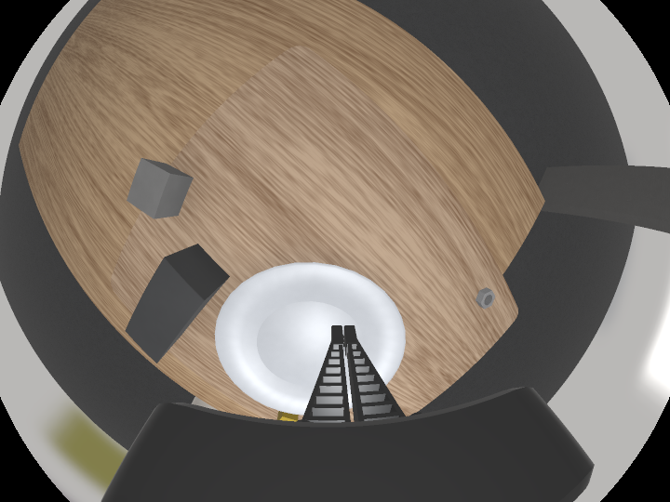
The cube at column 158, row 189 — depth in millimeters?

Approx. 169 mm

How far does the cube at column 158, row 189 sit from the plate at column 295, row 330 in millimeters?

Approx. 218 mm

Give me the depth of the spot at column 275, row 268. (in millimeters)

Approx. 224 mm

